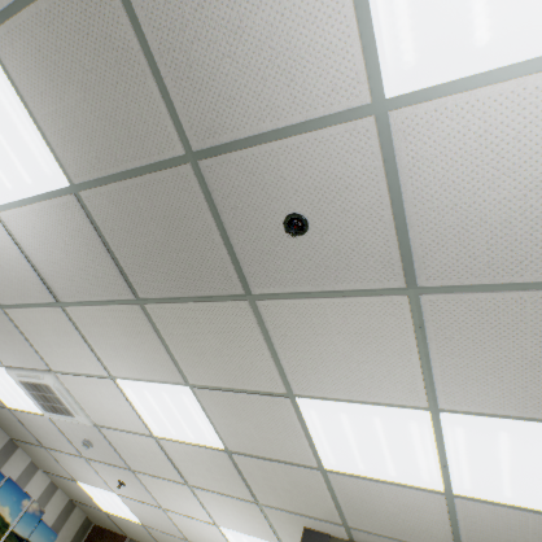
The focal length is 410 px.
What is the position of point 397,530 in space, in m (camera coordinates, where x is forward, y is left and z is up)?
(4.01, -1.14, -2.42)

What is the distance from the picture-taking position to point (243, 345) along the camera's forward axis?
312 cm

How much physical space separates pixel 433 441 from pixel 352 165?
212 centimetres

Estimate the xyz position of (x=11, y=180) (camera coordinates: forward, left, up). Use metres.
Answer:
(2.85, 1.93, 0.67)

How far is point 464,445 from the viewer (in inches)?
118

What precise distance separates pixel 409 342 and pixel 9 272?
344 cm

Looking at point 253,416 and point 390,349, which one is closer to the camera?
point 390,349

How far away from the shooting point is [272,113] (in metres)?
2.01

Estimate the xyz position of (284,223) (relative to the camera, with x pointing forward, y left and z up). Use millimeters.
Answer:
(2345, -60, 262)

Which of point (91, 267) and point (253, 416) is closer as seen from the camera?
point (91, 267)

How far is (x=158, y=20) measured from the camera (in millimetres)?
1895

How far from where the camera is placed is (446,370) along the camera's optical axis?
2638mm

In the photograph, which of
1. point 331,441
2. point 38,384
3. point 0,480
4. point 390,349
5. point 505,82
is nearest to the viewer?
point 505,82

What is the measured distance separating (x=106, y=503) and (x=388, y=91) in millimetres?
7986

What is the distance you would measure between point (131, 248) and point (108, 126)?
2.88ft

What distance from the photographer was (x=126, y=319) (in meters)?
3.43

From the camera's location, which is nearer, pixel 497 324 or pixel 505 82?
pixel 505 82

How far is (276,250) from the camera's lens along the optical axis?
8.17 ft

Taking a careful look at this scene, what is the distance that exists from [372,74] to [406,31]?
0.19 m

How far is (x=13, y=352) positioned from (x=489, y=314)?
192 inches

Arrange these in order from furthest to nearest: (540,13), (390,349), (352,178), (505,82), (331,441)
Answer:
(331,441), (390,349), (352,178), (505,82), (540,13)

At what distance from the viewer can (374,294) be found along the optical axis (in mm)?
2484

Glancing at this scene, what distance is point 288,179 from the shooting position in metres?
2.19
